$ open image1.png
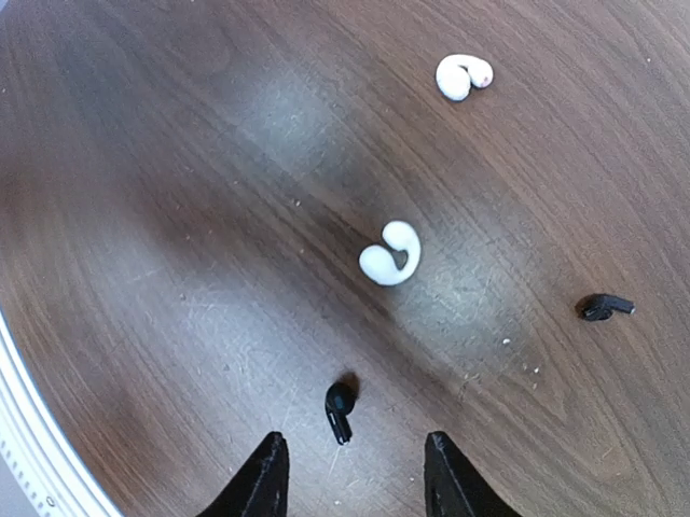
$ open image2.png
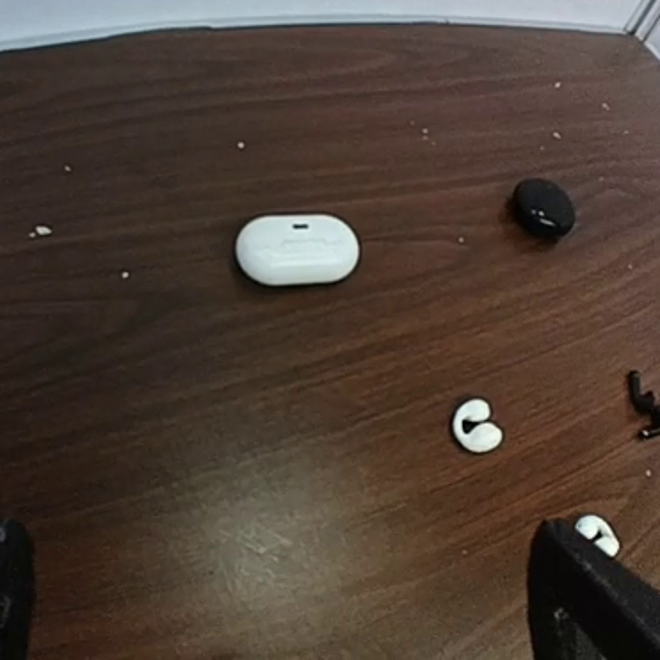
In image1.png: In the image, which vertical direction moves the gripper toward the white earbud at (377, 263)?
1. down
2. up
2. up
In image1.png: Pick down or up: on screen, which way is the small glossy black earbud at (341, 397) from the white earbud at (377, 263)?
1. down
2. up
1. down
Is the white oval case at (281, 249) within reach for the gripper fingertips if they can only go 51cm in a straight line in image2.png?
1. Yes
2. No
1. Yes
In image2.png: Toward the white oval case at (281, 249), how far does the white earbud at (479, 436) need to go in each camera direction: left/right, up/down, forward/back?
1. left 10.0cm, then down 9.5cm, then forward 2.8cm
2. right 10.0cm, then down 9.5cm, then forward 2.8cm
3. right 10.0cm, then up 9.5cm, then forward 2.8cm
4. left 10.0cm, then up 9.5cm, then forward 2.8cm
4. left 10.0cm, then up 9.5cm, then forward 2.8cm
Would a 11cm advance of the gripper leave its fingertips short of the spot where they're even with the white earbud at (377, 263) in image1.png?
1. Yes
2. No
2. No
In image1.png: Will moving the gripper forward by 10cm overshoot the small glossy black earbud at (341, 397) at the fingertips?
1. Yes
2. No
1. Yes
